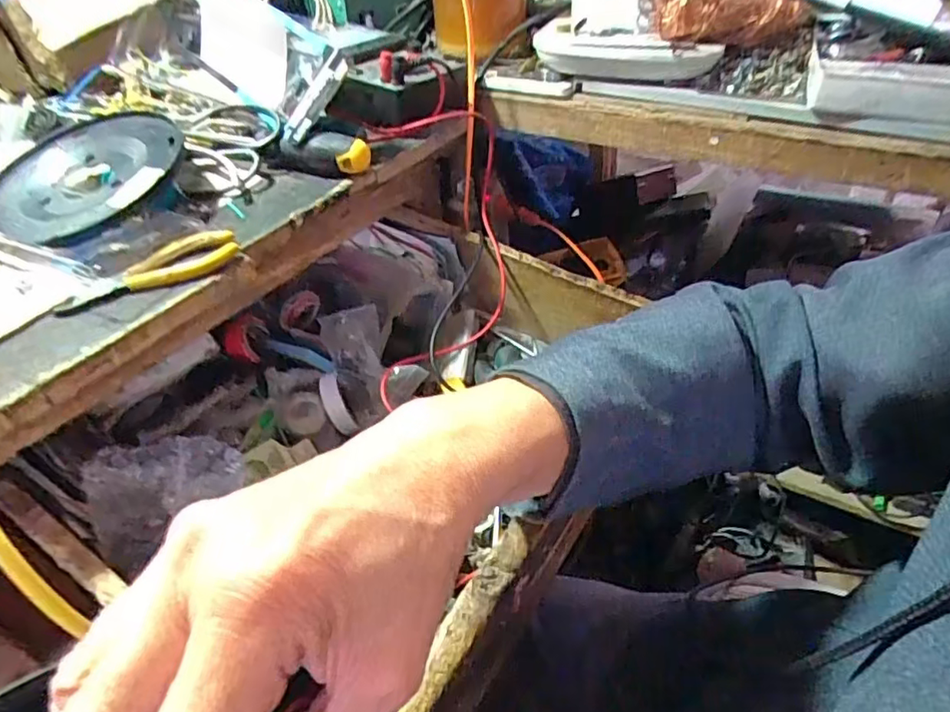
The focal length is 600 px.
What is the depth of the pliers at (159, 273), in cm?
37.0
